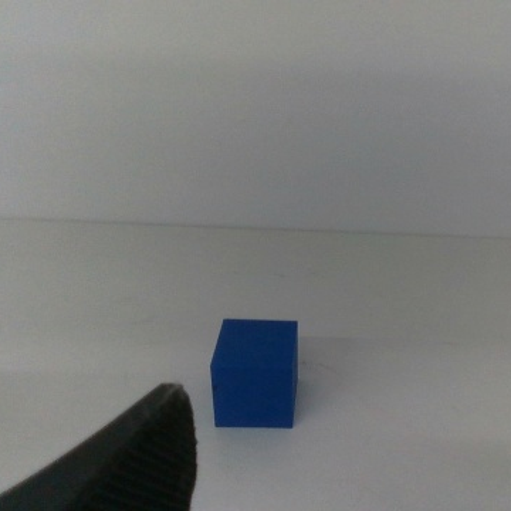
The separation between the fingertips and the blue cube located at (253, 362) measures 0.29 m.
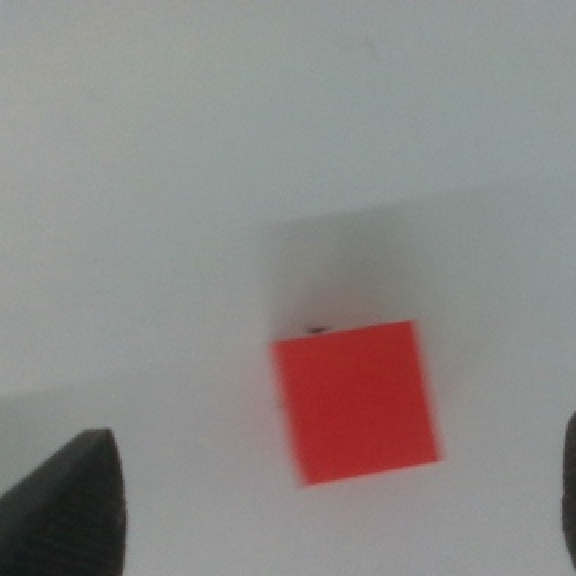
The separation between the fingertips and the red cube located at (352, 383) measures 0.13 m.
